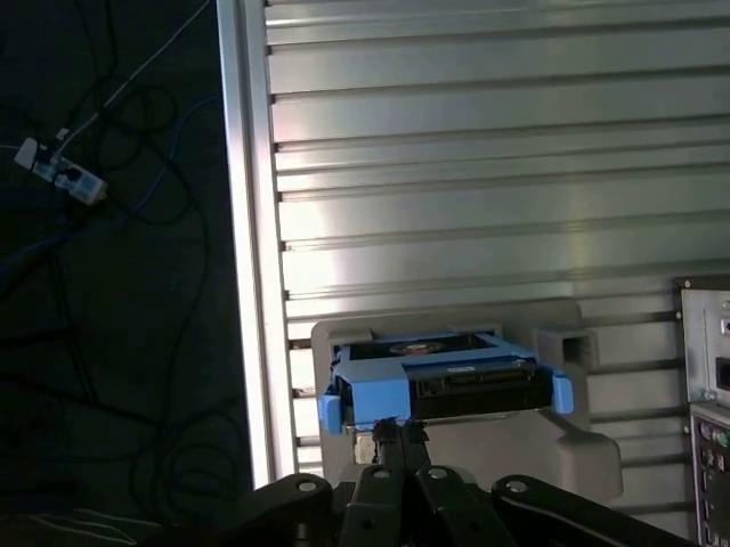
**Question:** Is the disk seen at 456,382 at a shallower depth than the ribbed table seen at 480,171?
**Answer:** Yes

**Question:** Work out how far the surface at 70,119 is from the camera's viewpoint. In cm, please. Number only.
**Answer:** 115.1

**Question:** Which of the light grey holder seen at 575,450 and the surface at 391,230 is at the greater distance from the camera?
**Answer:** surface at 391,230

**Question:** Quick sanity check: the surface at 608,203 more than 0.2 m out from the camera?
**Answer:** Yes

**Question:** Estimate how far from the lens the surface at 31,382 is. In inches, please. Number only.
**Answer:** 42.1

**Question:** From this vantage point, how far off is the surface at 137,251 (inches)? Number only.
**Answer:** 45.5

